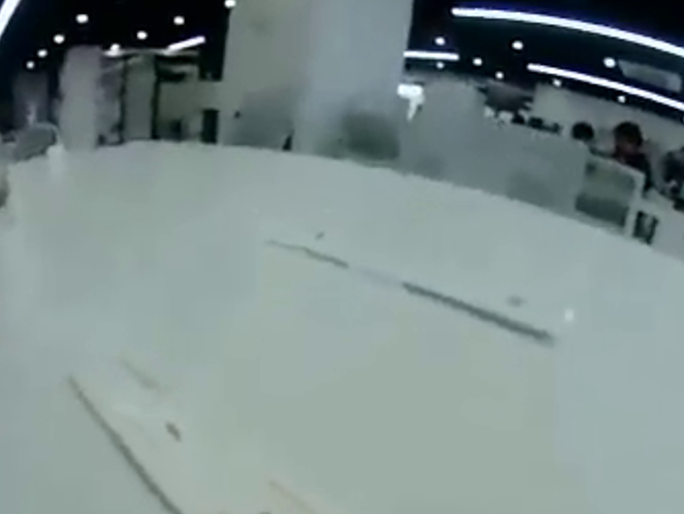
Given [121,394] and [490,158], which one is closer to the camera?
[121,394]

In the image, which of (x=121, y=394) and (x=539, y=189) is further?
(x=539, y=189)

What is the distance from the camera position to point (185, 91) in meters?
4.232

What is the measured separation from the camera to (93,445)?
136mm

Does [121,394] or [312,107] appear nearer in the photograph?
[121,394]

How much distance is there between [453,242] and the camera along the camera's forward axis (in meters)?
0.408

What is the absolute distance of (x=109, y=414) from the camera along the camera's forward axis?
0.503 feet

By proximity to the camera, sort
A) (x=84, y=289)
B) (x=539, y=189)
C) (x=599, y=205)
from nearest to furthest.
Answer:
(x=84, y=289), (x=539, y=189), (x=599, y=205)

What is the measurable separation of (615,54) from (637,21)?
537 millimetres

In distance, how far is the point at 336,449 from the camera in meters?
0.148

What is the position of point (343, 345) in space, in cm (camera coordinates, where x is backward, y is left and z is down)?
(-21.9, 0.0, 4.5)

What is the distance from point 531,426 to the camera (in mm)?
165

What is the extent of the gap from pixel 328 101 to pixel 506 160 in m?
1.764

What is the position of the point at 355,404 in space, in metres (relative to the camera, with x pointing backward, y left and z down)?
(-0.174, -0.005, 0.062)

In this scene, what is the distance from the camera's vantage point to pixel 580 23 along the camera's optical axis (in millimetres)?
3483

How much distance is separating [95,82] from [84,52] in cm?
43.5

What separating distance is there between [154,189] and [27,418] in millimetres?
467

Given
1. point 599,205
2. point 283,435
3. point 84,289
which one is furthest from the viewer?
point 599,205

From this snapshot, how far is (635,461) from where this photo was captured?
0.463 feet

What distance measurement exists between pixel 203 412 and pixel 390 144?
224.4cm

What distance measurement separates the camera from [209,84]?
4.027m

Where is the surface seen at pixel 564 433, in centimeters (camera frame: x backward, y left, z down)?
(-16.1, -9.9, 7.5)

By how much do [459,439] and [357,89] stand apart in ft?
8.989
